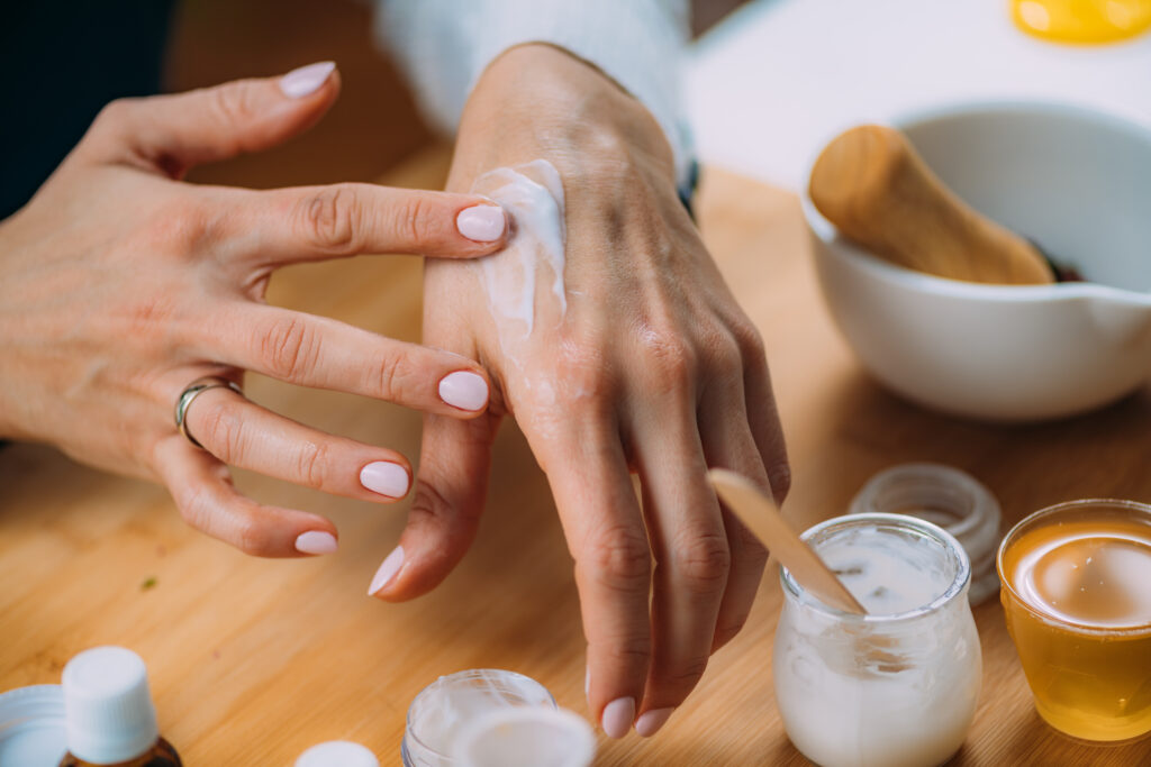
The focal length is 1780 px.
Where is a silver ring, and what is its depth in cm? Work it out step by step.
Location: (193, 394)
Endpoints: (177, 428), (219, 376)
Apparent size = √((219 − 177)² + (428 − 376)²) = 67 px
True size ≈ 1.9 cm
Depth = focal length × true size ÷ apparent size = 1780 × 1.9 ÷ 67 = 50.5 cm
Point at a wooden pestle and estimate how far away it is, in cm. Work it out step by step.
Location: (914, 212)
Endpoints: (819, 157), (1052, 282)
Apparent size = √((1052 − 819)² + (282 − 157)²) = 264 px
True size ≈ 8.0 cm
Depth = focal length × true size ÷ apparent size = 1780 × 8.0 ÷ 264 = 53.9 cm
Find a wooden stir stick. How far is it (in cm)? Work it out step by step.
Location: (781, 539)
Endpoints: (713, 469), (859, 614)
Apparent size = √((859 − 713)² + (614 − 469)²) = 206 px
True size ≈ 4.8 cm
Depth = focal length × true size ÷ apparent size = 1780 × 4.8 ÷ 206 = 41.5 cm
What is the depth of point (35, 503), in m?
0.567
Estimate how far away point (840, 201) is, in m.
0.533
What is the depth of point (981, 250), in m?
0.556
